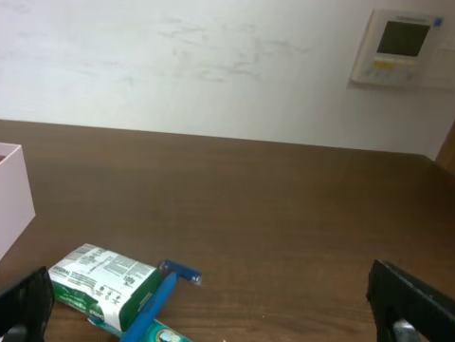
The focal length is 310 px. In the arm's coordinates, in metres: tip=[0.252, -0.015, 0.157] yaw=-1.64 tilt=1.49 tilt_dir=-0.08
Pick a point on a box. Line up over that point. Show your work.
Box: at (101, 284)
Going straight down, the gripper lands: below the image
Error right in the image ≈ -0.065 m
Error up in the image ≈ 0.105 m
Image right, in the arm's axes = (cos(yaw), sin(yaw)) = (cos(-1.64), sin(-1.64)) = (-0.069, -0.998)
Image up, in the arm's axes = (-sin(yaw), cos(yaw)) = (0.998, -0.069)
Move = error right · image right + error up · image up = -0.065 · (-0.069, -0.998) + 0.105 · (0.998, -0.069) = (0.109, 0.058) m
Target = tip + move = (0.252, -0.015) + (0.109, 0.058) = (0.361, 0.043) m
Length of the move = √(0.109² + 0.058²) = 0.123 m
Lined up to begin with (within 0.02 m)? 0.123 ≥ 0.02, so no
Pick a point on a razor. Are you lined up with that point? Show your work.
Razor: at (167, 286)
Going straight down, the gripper lands: below the image
Error right in the image ≈ -0.012 m
Error up in the image ≈ 0.119 m
Image right, in the arm's axes = (cos(yaw), sin(yaw)) = (cos(-1.64), sin(-1.64)) = (-0.069, -0.998)
Image up, in the arm's axes = (-sin(yaw), cos(yaw)) = (0.998, -0.069)
Move = error right · image right + error up · image up = -0.012 · (-0.069, -0.998) + 0.119 · (0.998, -0.069) = (0.120, 0.004) m
Target = tip + move = (0.252, -0.015) + (0.120, 0.004) = (0.372, -0.011) m
Length of the move = √(0.120² + 0.004²) = 0.120 m
Lined up (within 0.02 m)? 0.120 ≥ 0.02, so no
